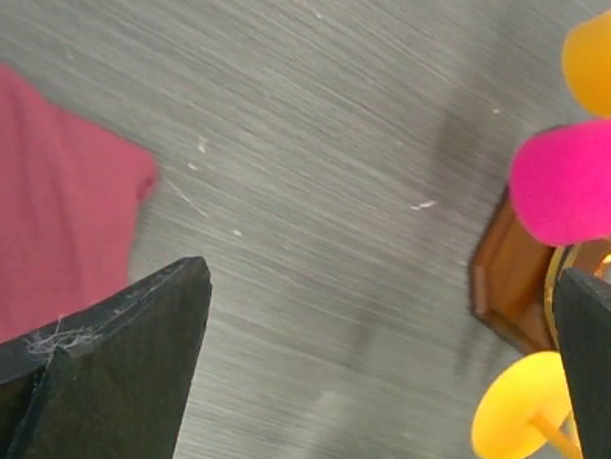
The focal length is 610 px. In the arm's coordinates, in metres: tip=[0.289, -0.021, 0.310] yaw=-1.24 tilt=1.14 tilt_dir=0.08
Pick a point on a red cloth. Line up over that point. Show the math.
Red cloth: at (17, 196)
Where the gripper would land: (170, 303)
Error right in the image ≈ -0.093 m
Error up in the image ≈ 0.057 m
Image right, in the arm's axes = (cos(yaw), sin(yaw)) = (cos(-1.24), sin(-1.24)) = (0.325, -0.946)
Image up, in the arm's axes = (-sin(yaw), cos(yaw)) = (0.946, 0.325)
Move = error right · image right + error up · image up = -0.093 · (0.325, -0.946) + 0.057 · (0.946, 0.325) = (0.024, 0.107) m
Goal = tip + move = (0.289, -0.021) + (0.024, 0.107) = (0.313, 0.086) m
Distance to move = √(0.024² + 0.107²) = 0.110 m
Lined up before the move (within 0.02 m)? 0.110 ≥ 0.02, so no
